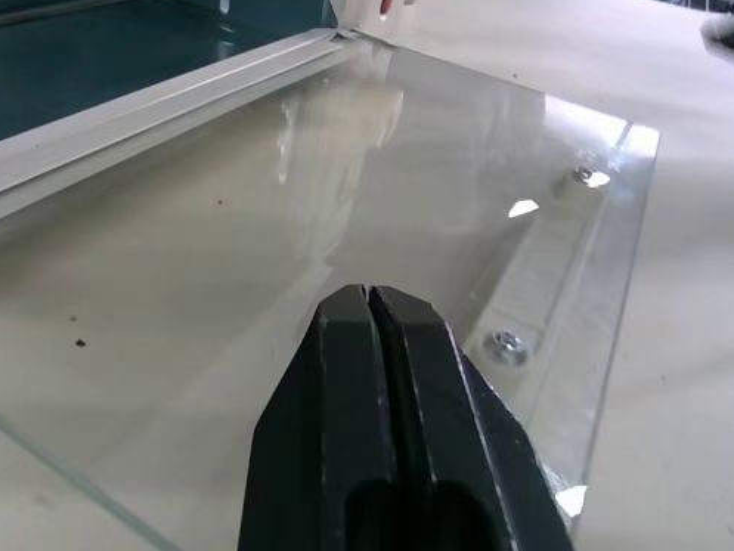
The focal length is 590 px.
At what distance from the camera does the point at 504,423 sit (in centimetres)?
6.9

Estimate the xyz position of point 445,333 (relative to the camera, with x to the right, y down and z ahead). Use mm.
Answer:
(10, 8, 78)

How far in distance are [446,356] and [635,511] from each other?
102 millimetres

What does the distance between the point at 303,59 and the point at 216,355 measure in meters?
0.157

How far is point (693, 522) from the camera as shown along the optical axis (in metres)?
0.146

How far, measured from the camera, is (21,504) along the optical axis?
0.107 meters

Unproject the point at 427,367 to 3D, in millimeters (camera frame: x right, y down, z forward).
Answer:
(7, 11, 69)

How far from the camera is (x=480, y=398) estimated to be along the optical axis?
2.75 inches

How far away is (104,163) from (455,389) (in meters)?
0.148

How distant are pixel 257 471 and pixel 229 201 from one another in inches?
5.98

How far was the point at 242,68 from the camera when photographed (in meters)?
0.221

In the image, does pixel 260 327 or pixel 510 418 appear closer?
pixel 510 418

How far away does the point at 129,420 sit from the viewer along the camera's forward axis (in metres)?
0.129

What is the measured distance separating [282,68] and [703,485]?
0.200 metres

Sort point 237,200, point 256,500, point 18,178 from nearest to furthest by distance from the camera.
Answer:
point 256,500
point 18,178
point 237,200

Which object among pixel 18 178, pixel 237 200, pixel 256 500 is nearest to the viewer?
pixel 256 500

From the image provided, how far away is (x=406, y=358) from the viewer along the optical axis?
0.069 m

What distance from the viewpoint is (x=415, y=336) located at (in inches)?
2.91

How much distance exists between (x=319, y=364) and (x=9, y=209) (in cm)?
10.9

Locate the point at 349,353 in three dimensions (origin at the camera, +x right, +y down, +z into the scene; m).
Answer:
(-0.002, 0.009, 0.070)

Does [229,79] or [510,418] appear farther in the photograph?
[229,79]

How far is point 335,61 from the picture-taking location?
0.286m

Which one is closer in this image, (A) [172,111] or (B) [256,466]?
(B) [256,466]
